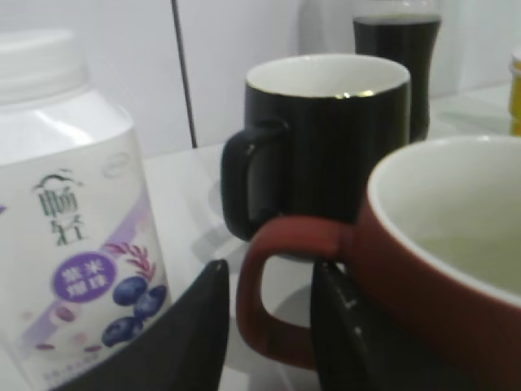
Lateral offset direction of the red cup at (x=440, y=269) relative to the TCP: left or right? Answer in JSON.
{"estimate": "right"}

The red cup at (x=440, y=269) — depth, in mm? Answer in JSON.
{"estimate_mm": 81}

